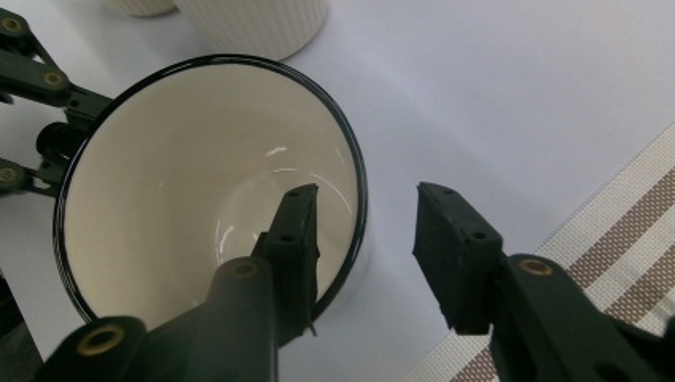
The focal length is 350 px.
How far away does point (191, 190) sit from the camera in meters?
0.155

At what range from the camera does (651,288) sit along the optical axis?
160 mm

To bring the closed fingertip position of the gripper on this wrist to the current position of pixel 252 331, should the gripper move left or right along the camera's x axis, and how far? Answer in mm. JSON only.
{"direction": "left", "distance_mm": 22}

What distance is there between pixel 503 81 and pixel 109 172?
0.200 m

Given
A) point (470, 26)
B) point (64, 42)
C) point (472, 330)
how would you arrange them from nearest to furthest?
point (472, 330) → point (470, 26) → point (64, 42)

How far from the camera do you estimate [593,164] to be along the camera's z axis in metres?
0.180

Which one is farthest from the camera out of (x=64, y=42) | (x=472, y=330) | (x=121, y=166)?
(x=64, y=42)

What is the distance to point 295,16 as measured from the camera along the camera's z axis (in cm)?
19.1

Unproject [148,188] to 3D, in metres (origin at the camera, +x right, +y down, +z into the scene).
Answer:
(-0.071, -0.001, 0.129)

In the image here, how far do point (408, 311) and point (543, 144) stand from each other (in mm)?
115

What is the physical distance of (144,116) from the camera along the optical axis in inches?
4.54

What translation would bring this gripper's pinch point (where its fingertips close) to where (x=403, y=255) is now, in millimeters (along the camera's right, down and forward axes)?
(25, 27, 65)

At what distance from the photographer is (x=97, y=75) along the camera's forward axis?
0.233m

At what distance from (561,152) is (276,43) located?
168mm

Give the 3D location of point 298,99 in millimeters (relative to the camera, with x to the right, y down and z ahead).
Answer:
(-13, -30, 115)

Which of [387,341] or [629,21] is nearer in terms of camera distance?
[387,341]

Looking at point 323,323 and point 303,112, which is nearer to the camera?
point 303,112

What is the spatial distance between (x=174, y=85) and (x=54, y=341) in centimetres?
16.7

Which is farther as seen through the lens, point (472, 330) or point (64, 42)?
point (64, 42)

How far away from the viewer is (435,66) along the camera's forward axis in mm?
207

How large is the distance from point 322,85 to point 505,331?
0.175 meters

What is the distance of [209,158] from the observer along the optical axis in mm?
153

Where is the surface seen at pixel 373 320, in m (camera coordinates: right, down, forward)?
(0.018, 0.064, 0.170)

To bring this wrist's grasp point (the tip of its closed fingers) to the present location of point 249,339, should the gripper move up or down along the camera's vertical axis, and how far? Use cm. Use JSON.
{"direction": "down", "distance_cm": 1.7}

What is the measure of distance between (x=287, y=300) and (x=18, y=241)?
217 mm

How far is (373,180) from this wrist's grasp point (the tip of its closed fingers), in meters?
0.080

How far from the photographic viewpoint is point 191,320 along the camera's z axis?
2.57 inches
